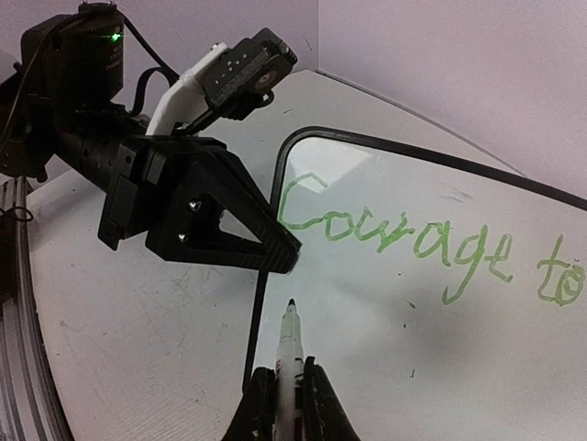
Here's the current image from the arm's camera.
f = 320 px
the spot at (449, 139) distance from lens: 50.9 centimeters
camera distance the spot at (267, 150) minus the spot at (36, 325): 21.2 centimeters
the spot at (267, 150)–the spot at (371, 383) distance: 39.7 centimeters
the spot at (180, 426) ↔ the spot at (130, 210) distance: 19.9 centimeters
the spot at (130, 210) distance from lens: 15.5 centimeters
